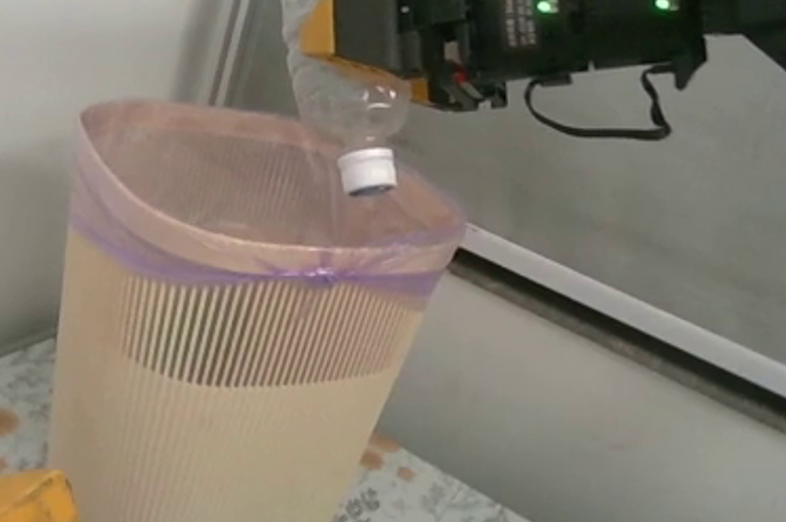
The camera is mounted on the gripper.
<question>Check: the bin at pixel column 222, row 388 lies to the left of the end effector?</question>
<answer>Yes.</answer>
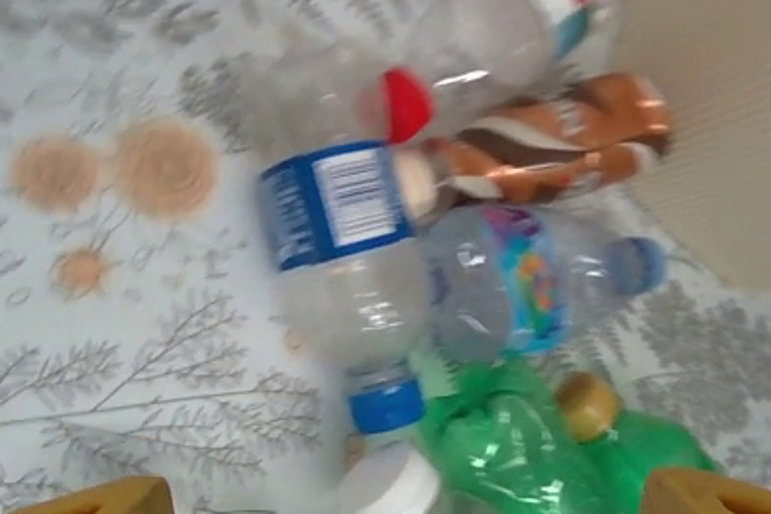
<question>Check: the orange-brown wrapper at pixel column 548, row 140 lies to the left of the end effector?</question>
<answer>No.</answer>
